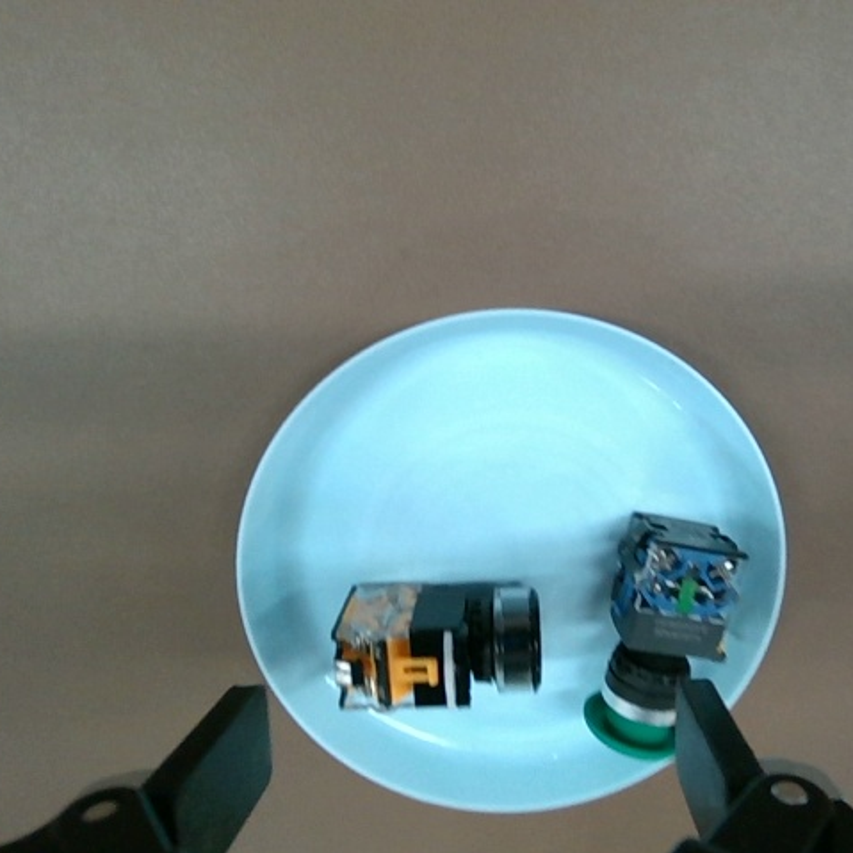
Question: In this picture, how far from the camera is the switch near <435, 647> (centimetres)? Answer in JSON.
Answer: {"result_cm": 21.9}

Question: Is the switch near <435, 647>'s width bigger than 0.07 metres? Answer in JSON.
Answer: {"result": false}

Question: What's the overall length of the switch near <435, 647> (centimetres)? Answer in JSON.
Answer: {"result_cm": 6.6}

